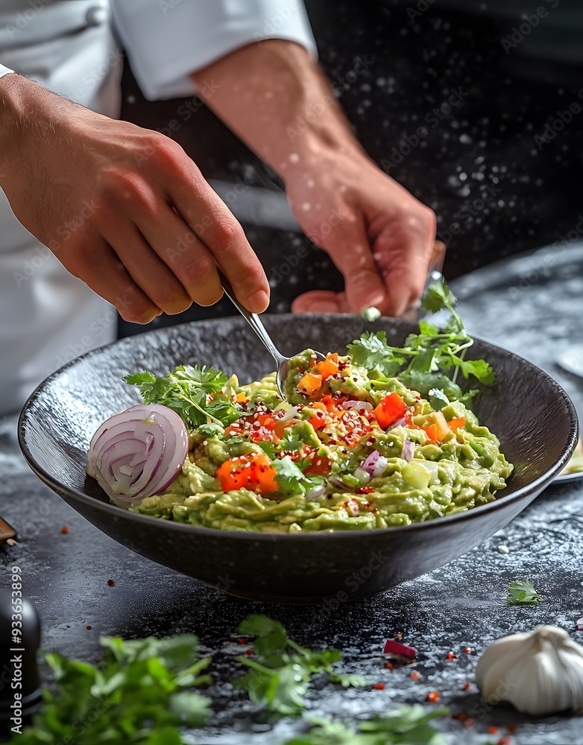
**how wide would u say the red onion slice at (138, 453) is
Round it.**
6 cm

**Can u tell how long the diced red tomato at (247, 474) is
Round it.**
3 cm

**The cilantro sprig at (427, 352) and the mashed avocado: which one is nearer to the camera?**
the mashed avocado

